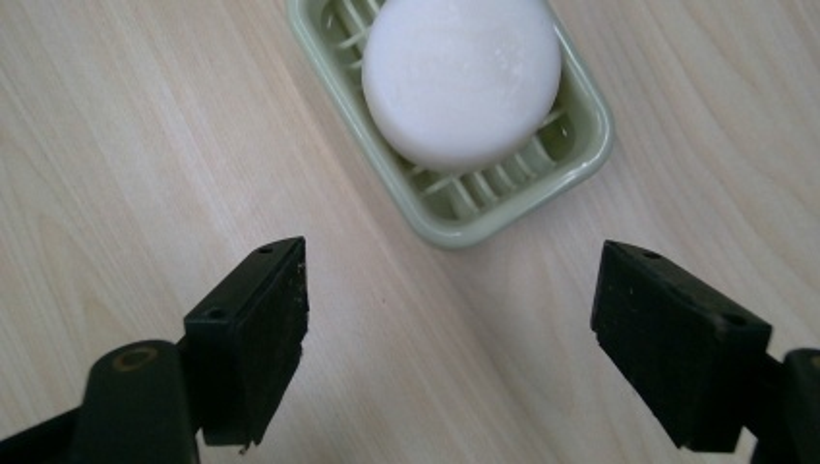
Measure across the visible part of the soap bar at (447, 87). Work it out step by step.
True size ≈ 6.1 cm
Endpoints: (364, 87), (557, 87)
Size in the image = 557 − 364 = 193 px
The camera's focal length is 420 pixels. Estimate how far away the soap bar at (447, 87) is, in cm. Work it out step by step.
Depth = focal length × true size ÷ size in the image = 420 × 6.1 ÷ 193 = 13.3 cm
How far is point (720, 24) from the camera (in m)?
0.180
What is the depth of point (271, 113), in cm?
18.8
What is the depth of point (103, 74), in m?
0.190
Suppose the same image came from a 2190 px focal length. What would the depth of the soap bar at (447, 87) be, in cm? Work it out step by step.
Depth = focal length × true size ÷ size in the image = 2190 × 6.1 ÷ 193 = 69.2 cm
